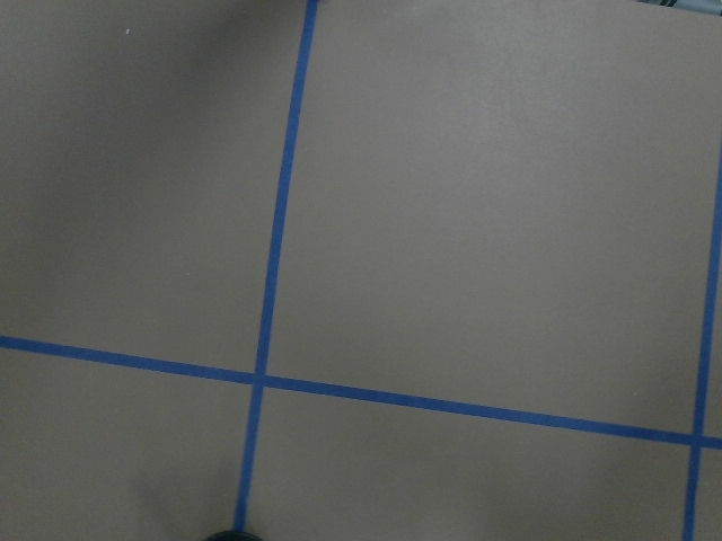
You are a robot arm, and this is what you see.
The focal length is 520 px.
**How far away does the point at (x=505, y=415) sit from the point where this was shot?**
0.460 metres

**Estimate the real-world distance between the point at (x=304, y=200) and the point at (x=234, y=248).**
0.076 metres

**How far is the point at (x=505, y=415) located from the point at (x=626, y=198)?**
0.226 metres

**Report the depth value at the point at (x=67, y=82).**
0.467 metres

**Does the point at (x=626, y=198) lie beyond 0.8 metres of the camera? Write 1 for yes and 0 for no.**
0

**Can you measure the point at (x=526, y=148) to the point at (x=67, y=82)?**
0.420 metres

**distance camera the point at (x=526, y=148)**
0.476 metres

**The point at (x=304, y=200): more than 0.3 metres from the lens or not? Write 1 for yes and 0 for no.**
1

